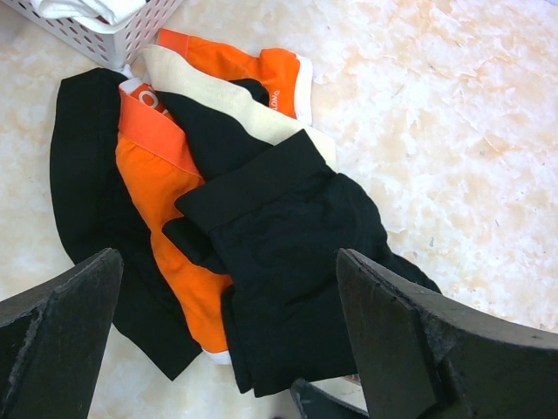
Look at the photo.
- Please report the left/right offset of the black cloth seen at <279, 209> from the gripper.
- right by 3.9 cm
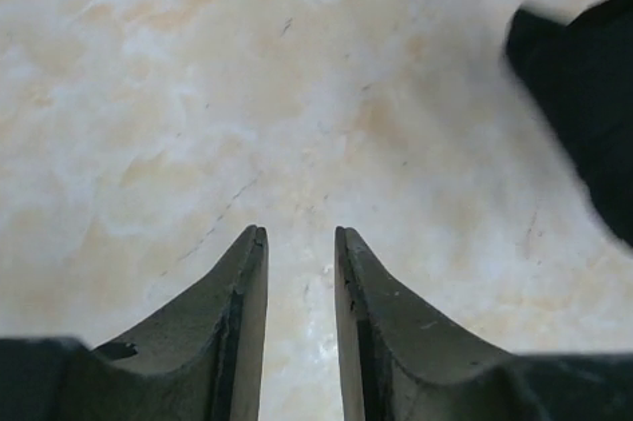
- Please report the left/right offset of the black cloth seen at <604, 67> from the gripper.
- right by 11.2 cm
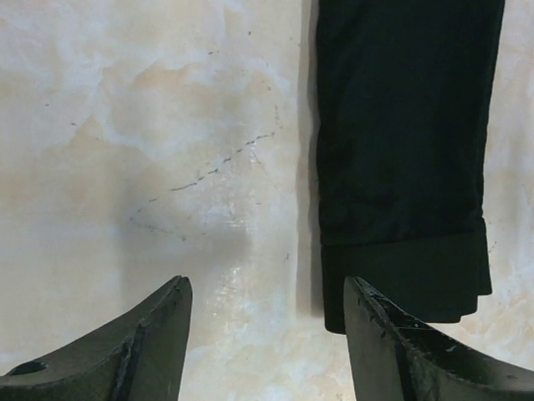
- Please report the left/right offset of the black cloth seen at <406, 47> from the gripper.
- right by 5.9 cm
